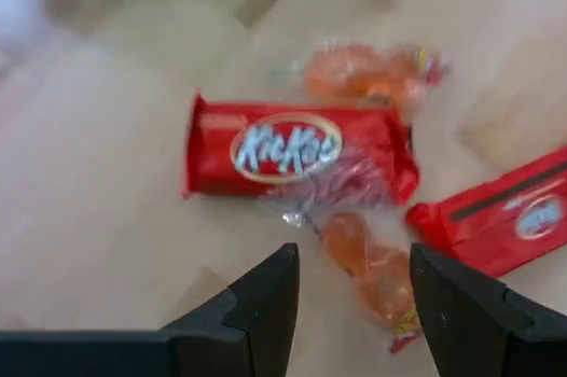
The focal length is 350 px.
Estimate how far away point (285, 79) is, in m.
0.13
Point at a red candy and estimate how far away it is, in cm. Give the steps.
Location: (507, 221)
Opposite edges: (509, 173), (545, 254)
Size in pixels = sqrt((545 - 509)^2 + (254 - 173)^2) = 89 px
Actual size: about 3.1 cm
Distance = focal length * actual size / size in pixels = 350 * 3.1 / 89 = 12.2 cm
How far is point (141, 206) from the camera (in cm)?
12.1
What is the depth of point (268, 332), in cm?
7.1
